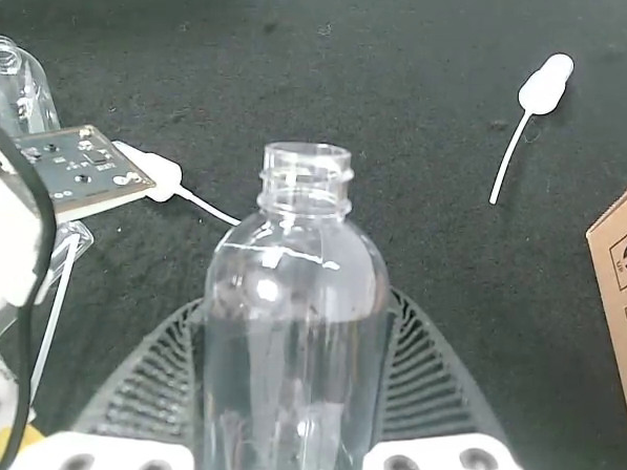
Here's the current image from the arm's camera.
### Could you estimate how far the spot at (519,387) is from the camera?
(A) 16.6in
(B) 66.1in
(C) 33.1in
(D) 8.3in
(D) 8.3in

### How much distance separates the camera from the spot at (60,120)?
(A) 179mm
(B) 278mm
(B) 278mm

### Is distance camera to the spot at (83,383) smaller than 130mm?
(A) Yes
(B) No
(B) No

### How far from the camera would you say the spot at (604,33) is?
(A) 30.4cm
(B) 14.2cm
(A) 30.4cm

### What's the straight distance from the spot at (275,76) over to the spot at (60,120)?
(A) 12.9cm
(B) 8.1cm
(A) 12.9cm

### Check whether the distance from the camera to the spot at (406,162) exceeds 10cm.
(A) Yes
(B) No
(A) Yes

